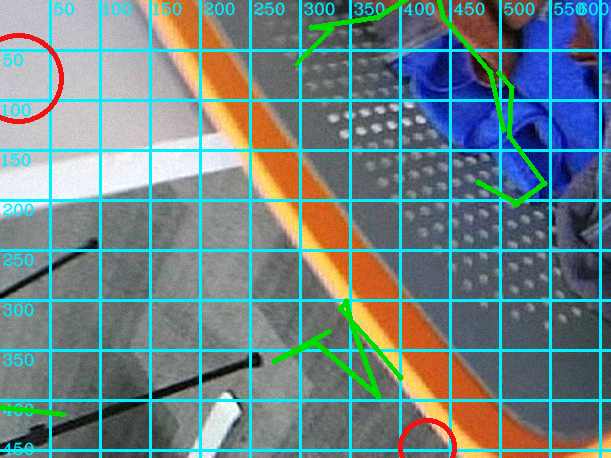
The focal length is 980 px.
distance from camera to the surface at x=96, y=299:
2.41 m
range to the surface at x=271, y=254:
1.81 m
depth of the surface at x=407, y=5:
0.47 m
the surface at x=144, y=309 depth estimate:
2.24 m
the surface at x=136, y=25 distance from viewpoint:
0.54 m
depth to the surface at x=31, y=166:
0.43 m
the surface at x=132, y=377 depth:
2.36 m
